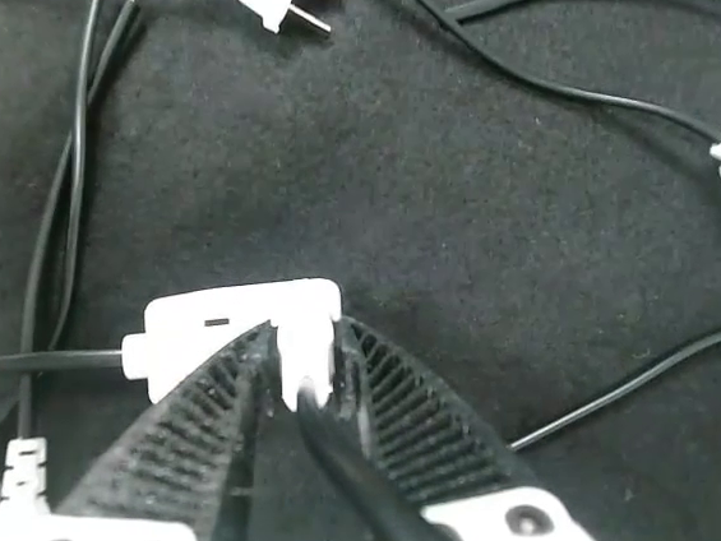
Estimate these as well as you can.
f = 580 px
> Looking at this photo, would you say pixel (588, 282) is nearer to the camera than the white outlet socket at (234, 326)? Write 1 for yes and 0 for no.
0
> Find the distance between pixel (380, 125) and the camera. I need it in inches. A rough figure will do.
About 7in
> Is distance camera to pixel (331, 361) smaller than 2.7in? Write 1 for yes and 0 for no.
0
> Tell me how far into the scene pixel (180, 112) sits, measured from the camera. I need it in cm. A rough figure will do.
About 17cm
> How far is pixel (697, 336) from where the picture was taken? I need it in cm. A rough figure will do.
About 17cm
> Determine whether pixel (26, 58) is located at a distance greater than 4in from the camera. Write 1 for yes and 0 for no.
1
